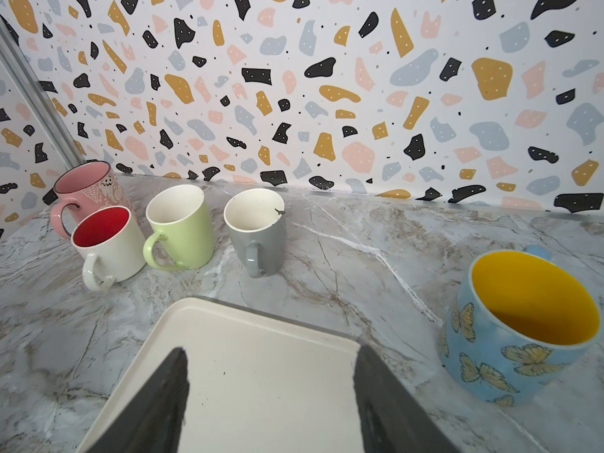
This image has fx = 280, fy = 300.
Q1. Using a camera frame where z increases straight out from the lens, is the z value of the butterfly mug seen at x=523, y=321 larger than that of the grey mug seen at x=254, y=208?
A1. no

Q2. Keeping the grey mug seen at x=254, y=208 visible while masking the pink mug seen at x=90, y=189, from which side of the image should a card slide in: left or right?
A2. left

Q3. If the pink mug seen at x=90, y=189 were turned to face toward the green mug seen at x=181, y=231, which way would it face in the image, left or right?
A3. right

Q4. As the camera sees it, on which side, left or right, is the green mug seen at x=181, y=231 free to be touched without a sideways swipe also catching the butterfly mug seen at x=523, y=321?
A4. left

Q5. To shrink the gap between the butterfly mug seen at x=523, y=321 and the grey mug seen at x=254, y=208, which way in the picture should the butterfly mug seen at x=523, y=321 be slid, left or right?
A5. left

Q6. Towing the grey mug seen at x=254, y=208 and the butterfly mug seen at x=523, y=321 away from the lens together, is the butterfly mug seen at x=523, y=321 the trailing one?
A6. yes

